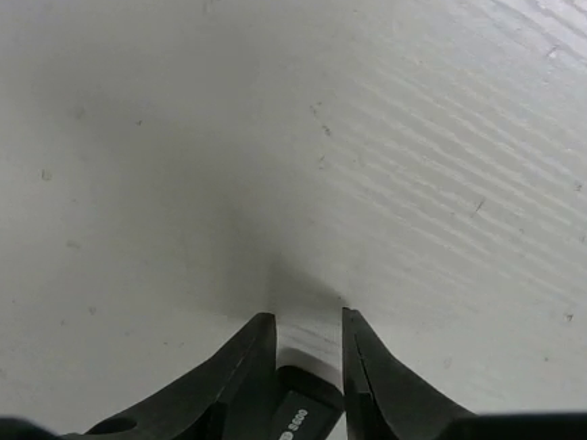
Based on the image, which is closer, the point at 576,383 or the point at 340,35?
the point at 340,35

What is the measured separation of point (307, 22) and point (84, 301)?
0.10 m

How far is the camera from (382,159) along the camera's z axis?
0.438 feet

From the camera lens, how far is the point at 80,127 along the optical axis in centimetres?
13.7

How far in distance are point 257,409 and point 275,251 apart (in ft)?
0.15

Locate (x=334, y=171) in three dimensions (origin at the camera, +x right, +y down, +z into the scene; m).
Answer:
(0.011, -0.012, 0.136)

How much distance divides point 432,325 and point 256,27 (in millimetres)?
91

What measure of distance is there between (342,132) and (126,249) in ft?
0.22

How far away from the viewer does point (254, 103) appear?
131 millimetres

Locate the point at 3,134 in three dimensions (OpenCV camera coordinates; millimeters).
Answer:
(-72, -21, 139)

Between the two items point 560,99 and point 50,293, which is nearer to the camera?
point 560,99

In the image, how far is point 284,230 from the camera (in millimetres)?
142

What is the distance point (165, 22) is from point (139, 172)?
0.04 meters

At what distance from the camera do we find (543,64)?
123mm

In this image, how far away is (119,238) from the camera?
14.7cm

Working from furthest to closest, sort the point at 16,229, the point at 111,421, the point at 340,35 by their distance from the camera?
the point at 16,229 > the point at 340,35 > the point at 111,421

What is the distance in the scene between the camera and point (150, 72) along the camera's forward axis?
0.428ft

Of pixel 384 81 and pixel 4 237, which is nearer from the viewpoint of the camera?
pixel 384 81

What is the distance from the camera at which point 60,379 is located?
0.17 metres

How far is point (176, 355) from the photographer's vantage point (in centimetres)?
15.9

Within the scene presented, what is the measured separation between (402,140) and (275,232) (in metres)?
0.04

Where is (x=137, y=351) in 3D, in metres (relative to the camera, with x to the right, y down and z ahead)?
(-0.046, 0.039, 0.160)

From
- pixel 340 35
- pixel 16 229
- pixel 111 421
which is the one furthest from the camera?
pixel 16 229
